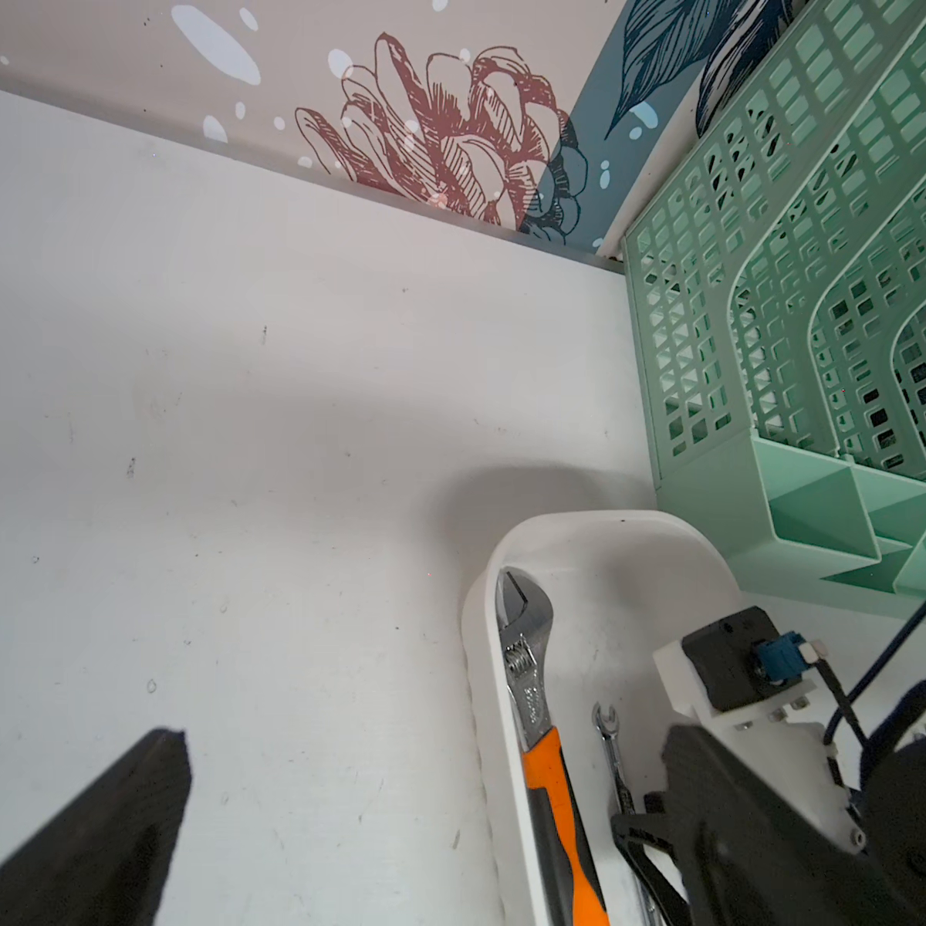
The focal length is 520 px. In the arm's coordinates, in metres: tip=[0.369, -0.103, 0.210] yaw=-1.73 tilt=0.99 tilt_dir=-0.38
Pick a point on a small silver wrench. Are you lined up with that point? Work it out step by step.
Small silver wrench: at (604, 721)
Where the gripper would land if it went straight down: (304, 747)
Error right in the picture ≈ 0.176 m
Error up in the picture ≈ 0.012 m
Picture right, in the arm's axes = (cos(yaw), sin(yaw)) = (cos(-1.73), sin(-1.73)) = (-0.159, -0.987)
Picture up, in the arm's axes = (-sin(yaw), cos(yaw)) = (0.987, -0.159)
Move = error right · picture right + error up · picture up = 0.176 · (-0.159, -0.987) + 0.012 · (0.987, -0.159) = (-0.016, -0.176) m
Target = tip + move = (0.369, -0.103) + (-0.016, -0.176) = (0.353, -0.279) m
Length of the move = √((-0.016)² + (-0.176)²) = 0.177 m
Lined up (within 0.02 m)? 0.177 ≥ 0.02, so no
